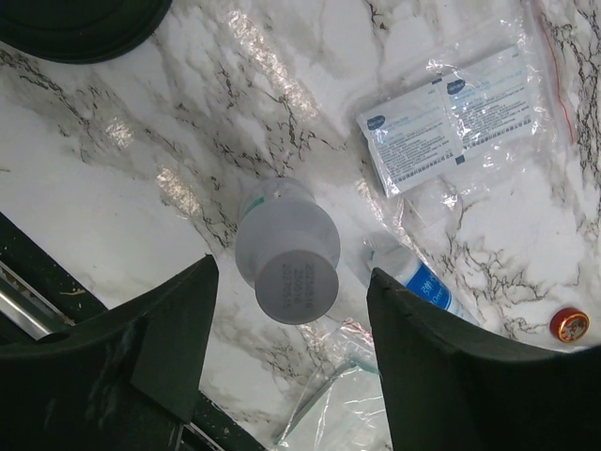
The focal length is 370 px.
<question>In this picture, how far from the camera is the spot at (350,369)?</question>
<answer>0.251 metres</answer>
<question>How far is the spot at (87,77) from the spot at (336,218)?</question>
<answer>0.153 metres</answer>
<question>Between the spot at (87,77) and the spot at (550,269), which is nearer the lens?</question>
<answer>the spot at (87,77)</answer>
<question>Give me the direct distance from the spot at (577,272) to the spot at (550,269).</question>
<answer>0.023 metres</answer>
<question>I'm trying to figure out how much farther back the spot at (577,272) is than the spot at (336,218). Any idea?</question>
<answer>0.035 metres</answer>
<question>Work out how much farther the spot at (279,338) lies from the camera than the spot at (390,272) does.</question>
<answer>0.032 metres</answer>
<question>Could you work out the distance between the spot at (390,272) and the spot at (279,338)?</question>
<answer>0.086 metres</answer>
